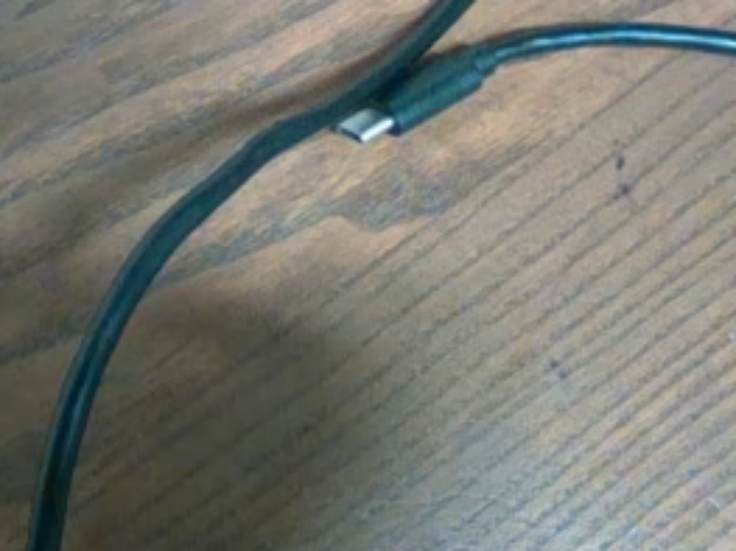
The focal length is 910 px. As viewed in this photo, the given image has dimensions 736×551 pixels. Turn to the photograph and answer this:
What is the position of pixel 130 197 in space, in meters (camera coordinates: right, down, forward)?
(-0.044, -0.014, 0.166)

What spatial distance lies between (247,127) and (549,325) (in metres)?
0.068

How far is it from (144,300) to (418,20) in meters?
0.079

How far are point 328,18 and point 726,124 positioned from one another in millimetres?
83

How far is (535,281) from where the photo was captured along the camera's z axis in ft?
0.579

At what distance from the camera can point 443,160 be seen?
180 millimetres

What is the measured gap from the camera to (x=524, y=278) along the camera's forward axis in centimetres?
17.6

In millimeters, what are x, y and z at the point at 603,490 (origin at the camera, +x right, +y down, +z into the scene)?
(42, 39, 167)

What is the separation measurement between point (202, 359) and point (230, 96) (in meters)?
0.052

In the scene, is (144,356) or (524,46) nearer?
(144,356)

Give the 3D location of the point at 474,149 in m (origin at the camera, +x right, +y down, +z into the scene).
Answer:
(0.020, -0.024, 0.182)

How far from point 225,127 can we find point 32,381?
0.196ft

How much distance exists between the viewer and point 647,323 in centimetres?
17.8

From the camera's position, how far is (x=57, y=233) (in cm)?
16.2

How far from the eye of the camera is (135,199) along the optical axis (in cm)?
16.6

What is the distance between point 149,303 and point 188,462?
3.0 cm

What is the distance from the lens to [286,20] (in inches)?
7.19

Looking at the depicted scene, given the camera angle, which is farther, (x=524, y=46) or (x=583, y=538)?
(x=524, y=46)

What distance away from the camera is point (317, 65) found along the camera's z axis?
7.13 inches

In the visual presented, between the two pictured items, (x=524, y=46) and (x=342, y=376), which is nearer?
(x=342, y=376)

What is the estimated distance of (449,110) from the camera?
184 mm
